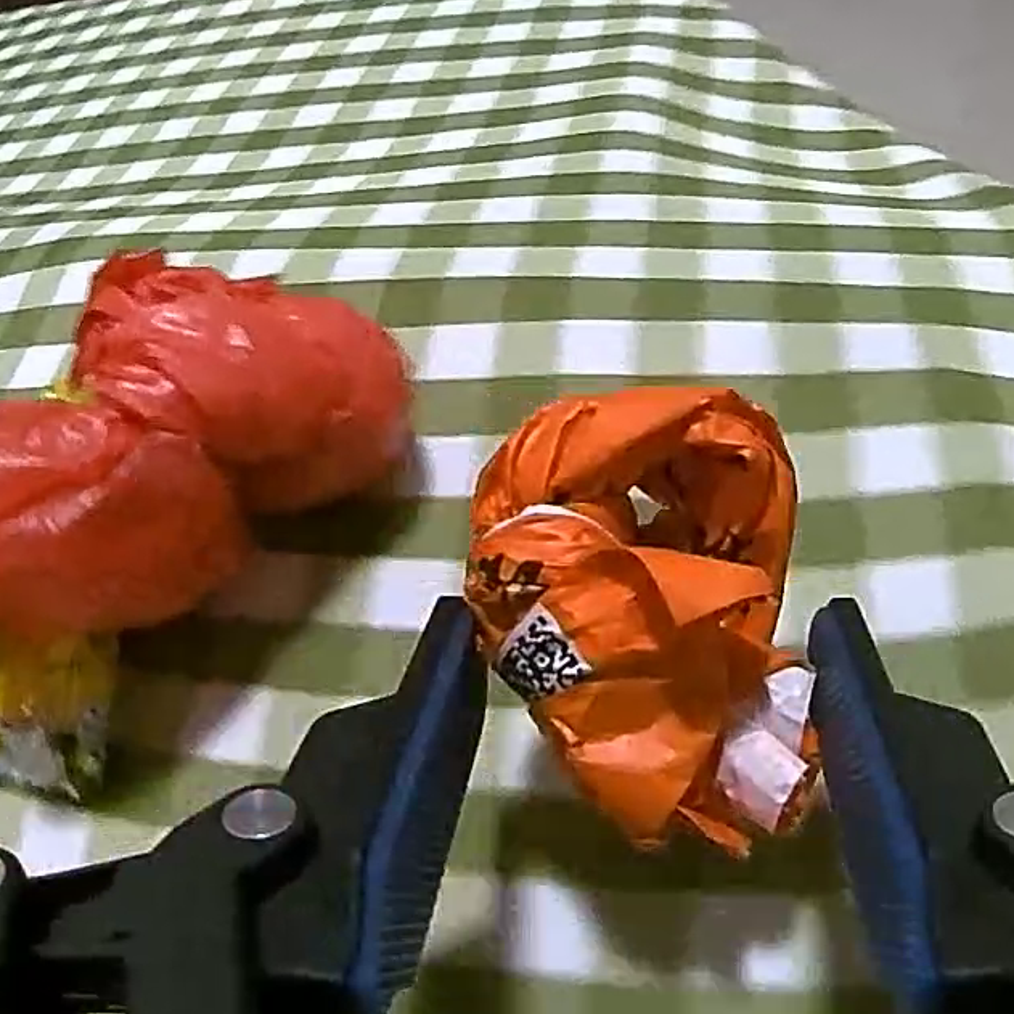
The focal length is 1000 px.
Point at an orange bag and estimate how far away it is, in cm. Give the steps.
Position in the image: (635, 640)
Edge pixels: (478, 636), (778, 613)
Size in pixels = sqrt((778 - 478)^2 + (636 - 613)^2) = 301 px
Physical size ≈ 3.2 cm
Depth = focal length * physical size / size in pixels = 1000 * 3.2 / 301 = 10.6 cm
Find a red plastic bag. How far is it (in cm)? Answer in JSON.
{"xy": [55, 516], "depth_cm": 12.2}
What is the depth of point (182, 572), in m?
0.137
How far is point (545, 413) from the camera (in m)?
0.116
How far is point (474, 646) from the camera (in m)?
0.103
